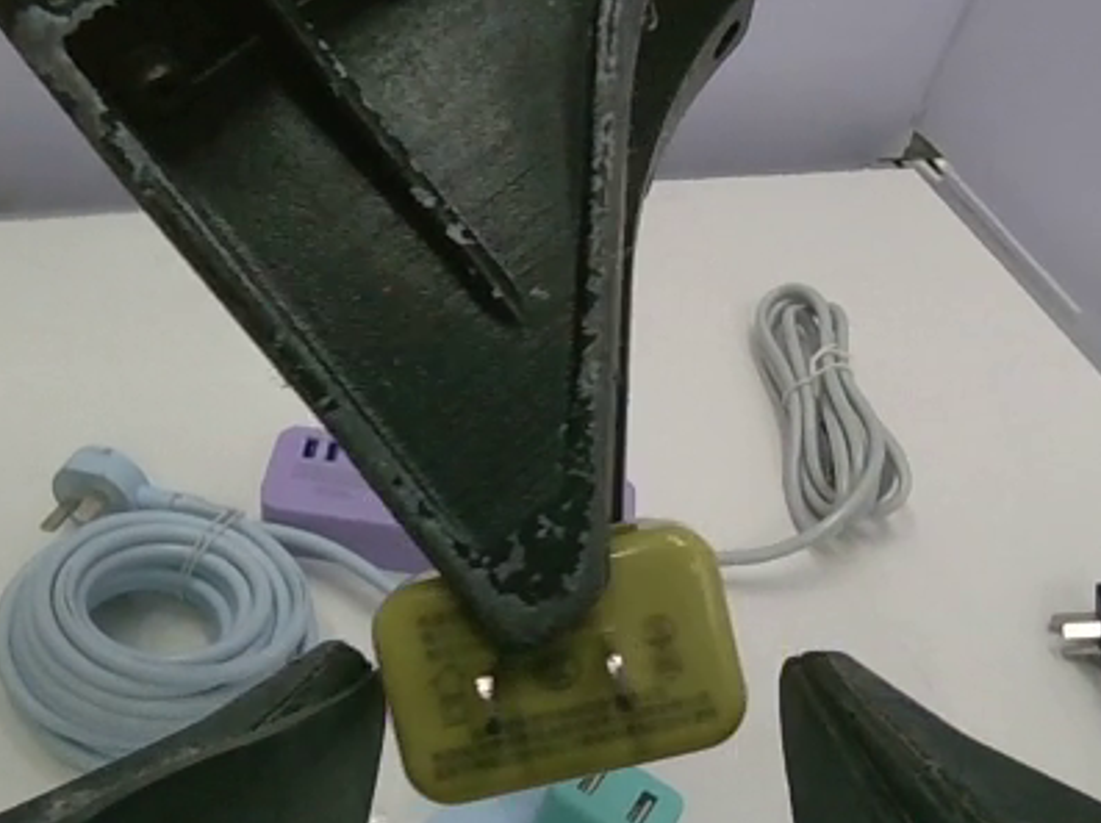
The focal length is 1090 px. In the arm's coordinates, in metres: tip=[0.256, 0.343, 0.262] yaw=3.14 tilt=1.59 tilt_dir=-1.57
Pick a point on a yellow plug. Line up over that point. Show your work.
Yellow plug: at (644, 685)
Where the gripper would land: (579, 673)
Gap right in the image ≈ 0.004 m
Gap up in the image ≈ -0.016 m
Image right, in the arm's axes = (cos(yaw), sin(yaw)) = (cos(3.14), sin(3.14)) = (-1.000, 0.002)
Image up, in the arm's axes = (-sin(yaw), cos(yaw)) = (-0.002, -1.000)
Move = gap right × image right + gap up × image up = 0.004 × (-1.000, 0.002) + (-0.016) × (-0.002, -1.000) = (-0.004, 0.016) m
Goal = tip + move = (0.256, 0.343) + (-0.004, 0.016) = (0.252, 0.359) m
Distance to move = √((-0.004)² + 0.016²) = 0.016 m
Lined up before the move (within 0.02 m)? 0.016 < 0.02, so yes
